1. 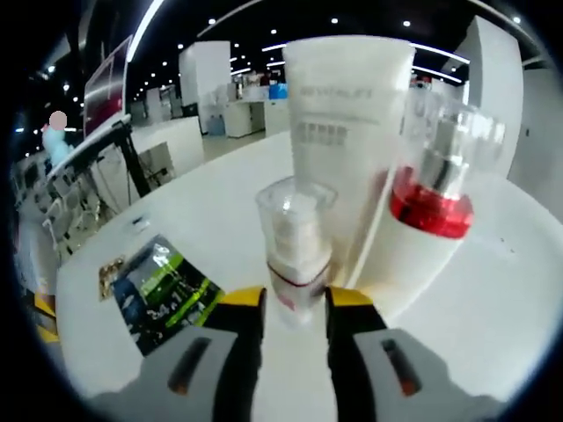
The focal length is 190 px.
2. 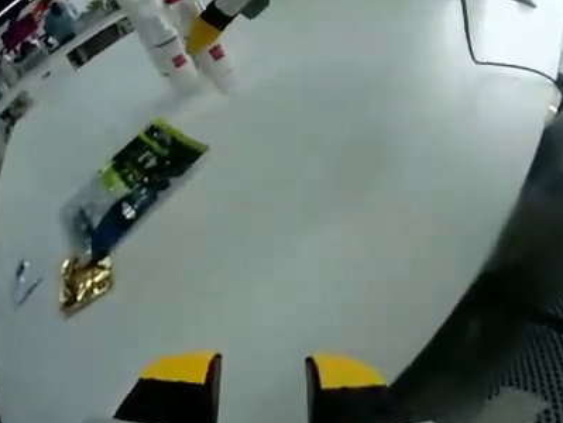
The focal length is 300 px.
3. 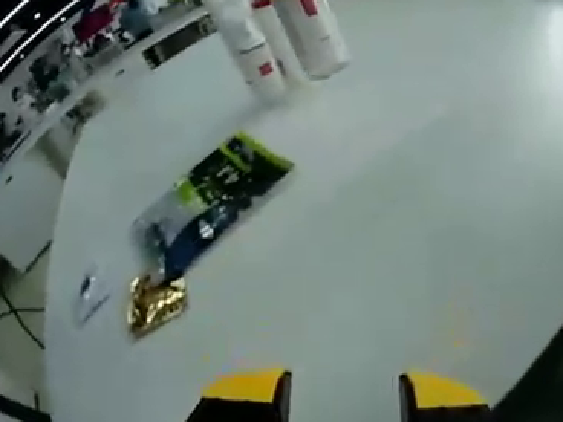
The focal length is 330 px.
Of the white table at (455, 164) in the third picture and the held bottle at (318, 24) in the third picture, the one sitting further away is the white table.
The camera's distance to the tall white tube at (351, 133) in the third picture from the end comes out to 7 cm.
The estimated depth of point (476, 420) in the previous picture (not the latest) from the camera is 10 cm.
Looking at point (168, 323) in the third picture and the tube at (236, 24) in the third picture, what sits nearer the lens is point (168, 323) in the third picture.
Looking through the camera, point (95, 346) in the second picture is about 17 cm away.
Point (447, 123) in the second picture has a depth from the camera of 23 cm.
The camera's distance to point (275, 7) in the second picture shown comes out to 54 cm.
